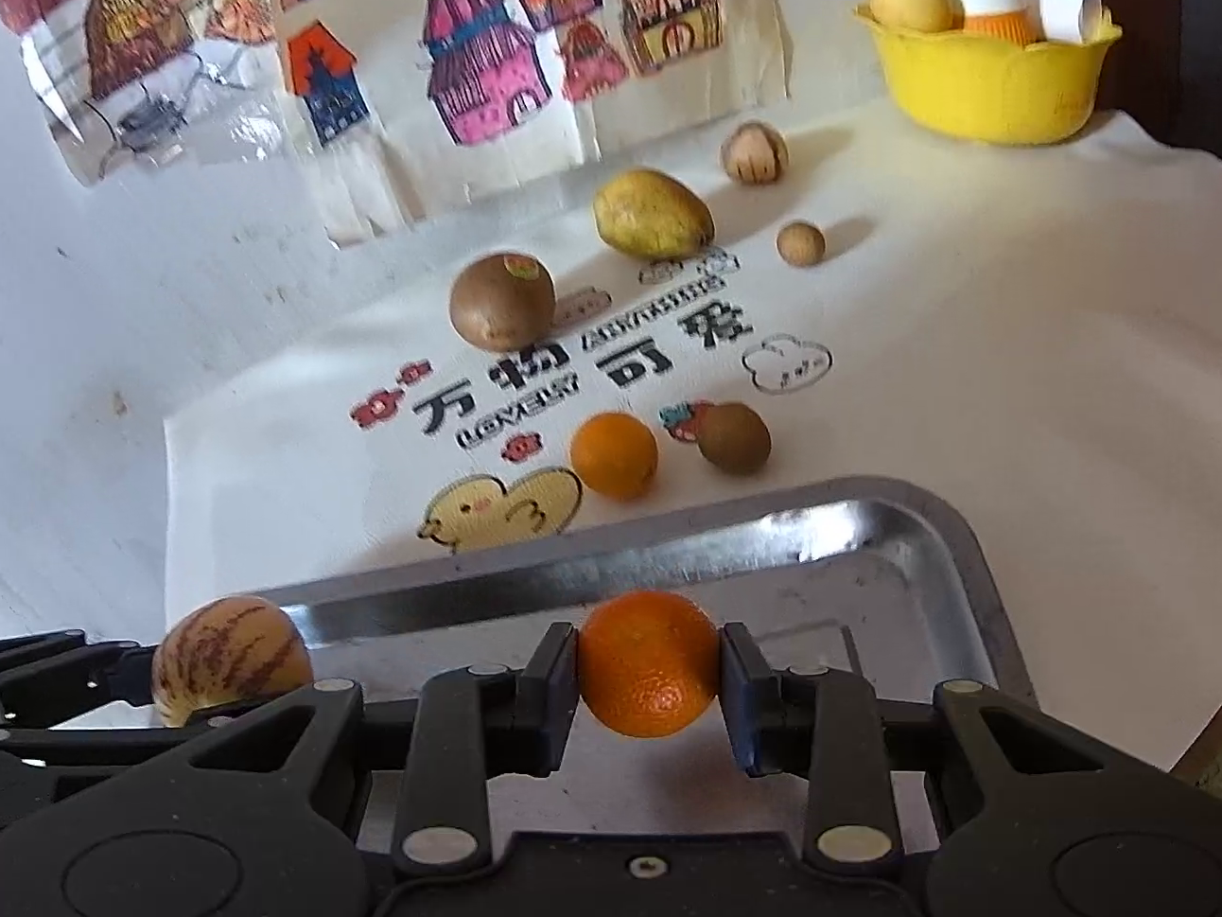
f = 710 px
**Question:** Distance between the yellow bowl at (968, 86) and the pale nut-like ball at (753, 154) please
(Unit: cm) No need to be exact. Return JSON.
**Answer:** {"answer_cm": 16}

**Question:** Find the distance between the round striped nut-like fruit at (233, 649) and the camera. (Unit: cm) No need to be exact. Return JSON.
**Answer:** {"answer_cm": 17}

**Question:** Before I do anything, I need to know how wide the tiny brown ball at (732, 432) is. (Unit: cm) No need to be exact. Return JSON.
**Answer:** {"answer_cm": 3}

